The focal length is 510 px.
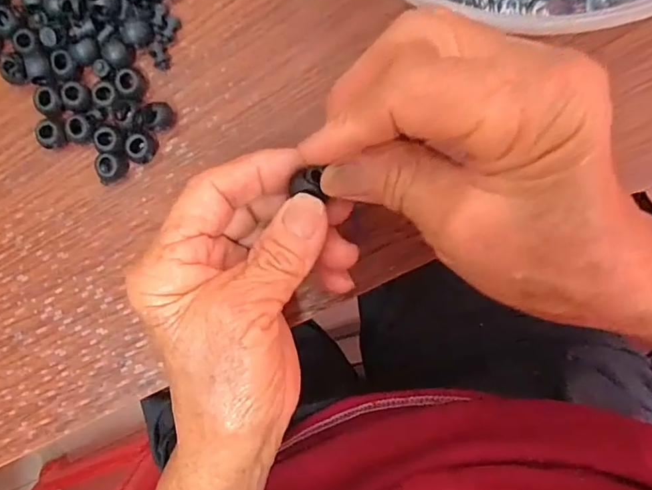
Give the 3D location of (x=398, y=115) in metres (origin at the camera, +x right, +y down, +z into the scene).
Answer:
(0.019, -0.037, 0.157)

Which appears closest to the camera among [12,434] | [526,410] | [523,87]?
[523,87]

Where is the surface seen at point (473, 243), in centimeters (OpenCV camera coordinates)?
(4.2, 0.1, 16.1)

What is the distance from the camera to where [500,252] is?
0.16 meters

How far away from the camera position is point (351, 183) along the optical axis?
0.619ft

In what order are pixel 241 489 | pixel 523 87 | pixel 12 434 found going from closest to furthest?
pixel 523 87, pixel 241 489, pixel 12 434

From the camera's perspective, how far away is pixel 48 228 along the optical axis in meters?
0.26

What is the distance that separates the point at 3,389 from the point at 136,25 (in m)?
0.21

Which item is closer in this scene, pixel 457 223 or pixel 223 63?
pixel 457 223

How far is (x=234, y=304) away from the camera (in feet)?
0.57

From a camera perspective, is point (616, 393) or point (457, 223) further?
point (616, 393)

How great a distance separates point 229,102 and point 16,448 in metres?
0.23

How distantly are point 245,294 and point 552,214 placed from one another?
0.320 feet

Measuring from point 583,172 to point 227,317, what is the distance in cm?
11.3

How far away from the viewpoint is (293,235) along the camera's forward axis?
194 mm

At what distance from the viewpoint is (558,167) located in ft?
0.49

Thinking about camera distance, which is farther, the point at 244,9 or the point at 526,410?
the point at 526,410

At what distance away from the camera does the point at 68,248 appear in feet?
0.84

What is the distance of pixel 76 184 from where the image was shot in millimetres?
257

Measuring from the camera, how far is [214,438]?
17.7cm

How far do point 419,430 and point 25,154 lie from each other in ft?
0.88

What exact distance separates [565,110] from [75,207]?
8.88 inches

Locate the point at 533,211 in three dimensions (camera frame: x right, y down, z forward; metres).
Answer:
(0.056, -0.008, 0.154)
